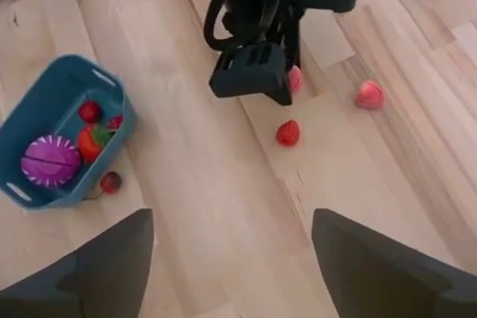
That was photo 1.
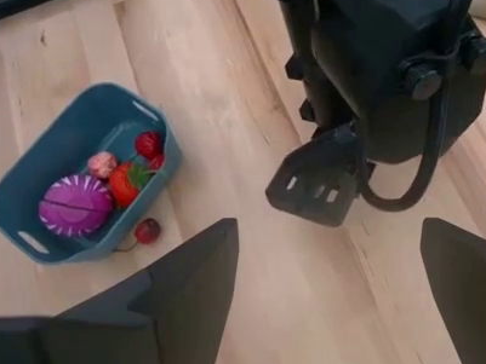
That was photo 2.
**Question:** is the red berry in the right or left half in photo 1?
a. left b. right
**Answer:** a

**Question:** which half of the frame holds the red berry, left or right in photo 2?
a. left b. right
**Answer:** a

